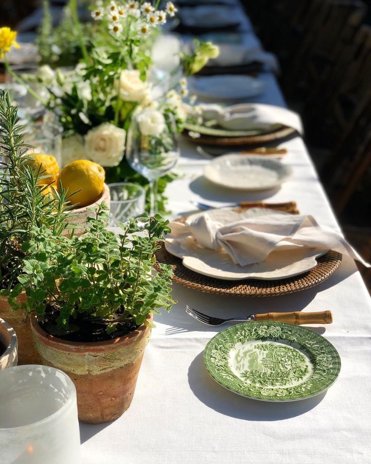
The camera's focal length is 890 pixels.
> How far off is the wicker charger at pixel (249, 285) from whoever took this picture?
1.37 metres.
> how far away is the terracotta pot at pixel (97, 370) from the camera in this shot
1.09 metres.
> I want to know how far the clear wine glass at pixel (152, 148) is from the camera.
1.64 metres.
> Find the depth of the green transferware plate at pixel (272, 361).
1.21 metres.
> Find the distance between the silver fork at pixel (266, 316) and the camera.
1.29 metres.
